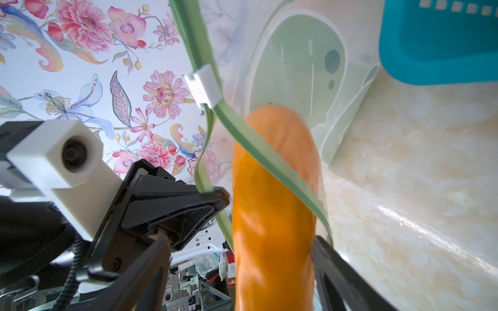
lateral delta fingertips to the teal basket at x=417, y=54
I need it in cm.
=> Right: 11 centimeters
I need the approach-axis distance from the fingertips to the teal basket at x=417, y=54. I need it in cm.
=> 7 centimeters
